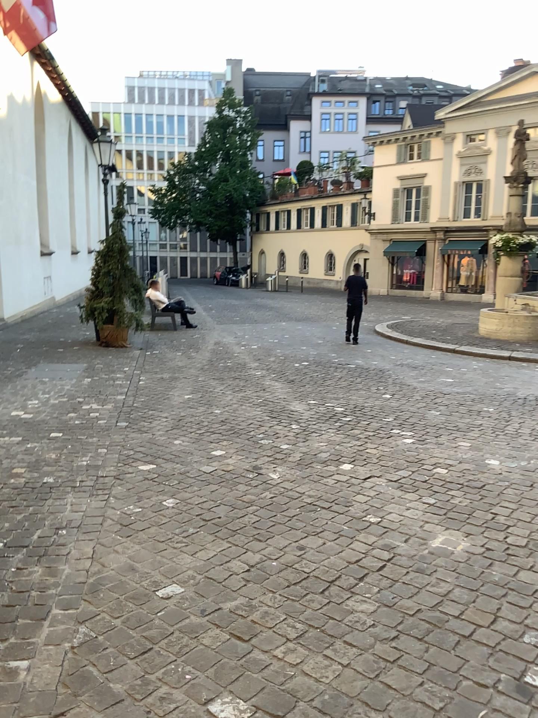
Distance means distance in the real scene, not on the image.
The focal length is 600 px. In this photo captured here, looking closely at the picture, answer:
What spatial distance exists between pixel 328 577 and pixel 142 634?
32.5 inches

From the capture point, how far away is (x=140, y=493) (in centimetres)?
355

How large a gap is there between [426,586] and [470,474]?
5.26ft

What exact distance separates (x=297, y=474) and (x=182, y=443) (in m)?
1.09

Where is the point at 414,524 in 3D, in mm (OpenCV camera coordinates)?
(772, 910, 3135)

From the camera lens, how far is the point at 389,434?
4.89 metres

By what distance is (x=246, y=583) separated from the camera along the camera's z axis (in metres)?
2.50

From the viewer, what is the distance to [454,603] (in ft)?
7.76

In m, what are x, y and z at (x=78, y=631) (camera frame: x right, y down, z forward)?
(-0.68, 1.01, 2.15)

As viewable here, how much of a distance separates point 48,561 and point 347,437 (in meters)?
2.69

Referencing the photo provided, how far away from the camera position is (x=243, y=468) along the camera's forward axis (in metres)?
4.06

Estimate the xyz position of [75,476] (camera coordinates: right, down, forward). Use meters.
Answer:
(-1.23, 0.81, 3.82)

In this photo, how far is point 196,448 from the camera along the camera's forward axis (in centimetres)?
449

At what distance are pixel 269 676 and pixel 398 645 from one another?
48cm

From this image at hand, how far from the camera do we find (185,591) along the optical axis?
2.43 meters

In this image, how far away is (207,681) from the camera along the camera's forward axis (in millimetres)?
1887

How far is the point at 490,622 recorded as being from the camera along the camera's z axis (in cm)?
223
